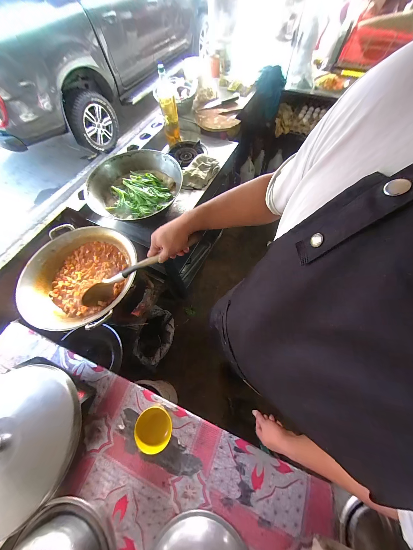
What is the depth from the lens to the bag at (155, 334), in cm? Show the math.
Opposite edges: (170, 312), (139, 364)
Real size across the line of sight ≈ 43.2 cm
Apparent size = √((170 − 139)² + (364 − 312)²) = 61 px
Focal length ≈ 180 px
Depth = focal length × real size / apparent size = 180 × 43.2 / 61 = 127.5 cm
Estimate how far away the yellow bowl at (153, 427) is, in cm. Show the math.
Opposite edges: (153, 406), (153, 455)
Real size across the line of sight ≈ 15.9 cm
Apparent size = 455 − 406 = 49 px
Depth = focal length × real size / apparent size = 180 × 15.9 / 49 = 58.4 cm
